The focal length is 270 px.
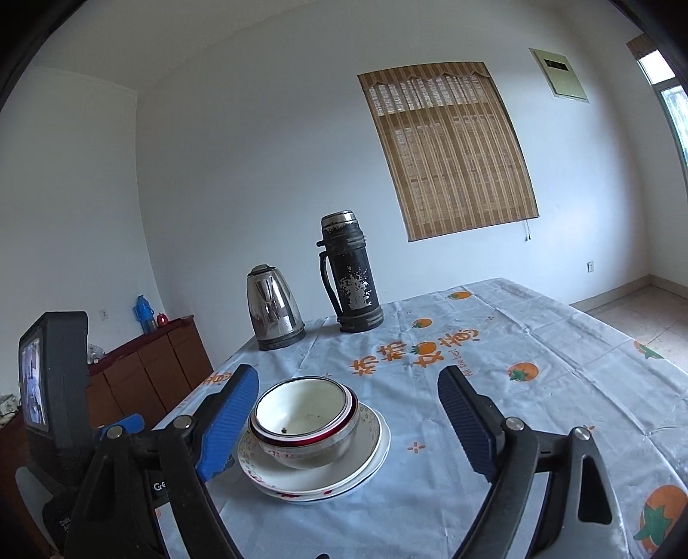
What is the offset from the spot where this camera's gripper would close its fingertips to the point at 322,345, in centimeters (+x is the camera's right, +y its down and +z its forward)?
(-6.5, 9.8, 57.0)

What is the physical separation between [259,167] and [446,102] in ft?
5.502

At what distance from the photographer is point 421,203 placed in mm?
1902

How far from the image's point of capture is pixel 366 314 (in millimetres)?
731

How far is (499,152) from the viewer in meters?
1.674

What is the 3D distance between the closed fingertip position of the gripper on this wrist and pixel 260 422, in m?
0.188

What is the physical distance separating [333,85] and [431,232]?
4.994 feet

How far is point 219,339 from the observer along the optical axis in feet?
7.883

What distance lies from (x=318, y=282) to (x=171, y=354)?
150.5 centimetres

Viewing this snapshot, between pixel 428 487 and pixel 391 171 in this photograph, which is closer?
pixel 428 487

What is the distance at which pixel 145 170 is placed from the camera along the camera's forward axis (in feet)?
6.988

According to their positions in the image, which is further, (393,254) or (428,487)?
(393,254)

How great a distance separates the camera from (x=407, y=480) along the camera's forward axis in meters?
0.232

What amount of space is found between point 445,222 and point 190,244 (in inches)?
91.03

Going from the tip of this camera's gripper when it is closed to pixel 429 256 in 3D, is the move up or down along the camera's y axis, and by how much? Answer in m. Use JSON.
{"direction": "up", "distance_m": 0.340}

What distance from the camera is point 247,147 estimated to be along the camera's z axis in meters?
1.944

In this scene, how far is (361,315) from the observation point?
73.1 cm

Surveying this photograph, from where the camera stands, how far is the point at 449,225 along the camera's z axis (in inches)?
74.96

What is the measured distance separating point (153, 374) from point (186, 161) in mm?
2028

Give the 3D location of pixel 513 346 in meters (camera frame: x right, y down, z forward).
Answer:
(0.317, 0.096, 0.422)

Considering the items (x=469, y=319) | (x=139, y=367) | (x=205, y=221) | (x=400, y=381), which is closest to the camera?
(x=400, y=381)

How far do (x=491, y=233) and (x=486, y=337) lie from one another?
169.8 cm

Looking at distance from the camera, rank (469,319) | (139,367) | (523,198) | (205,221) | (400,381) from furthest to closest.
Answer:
(205,221), (523,198), (139,367), (469,319), (400,381)

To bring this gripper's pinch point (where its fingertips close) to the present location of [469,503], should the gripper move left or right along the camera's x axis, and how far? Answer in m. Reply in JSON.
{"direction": "right", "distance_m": 0.117}

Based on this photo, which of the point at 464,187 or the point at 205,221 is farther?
the point at 205,221

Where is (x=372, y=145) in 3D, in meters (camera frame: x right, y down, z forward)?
(0.203, -1.172, 1.818)

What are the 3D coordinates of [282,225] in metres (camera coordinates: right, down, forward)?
(-0.518, -0.576, 2.055)
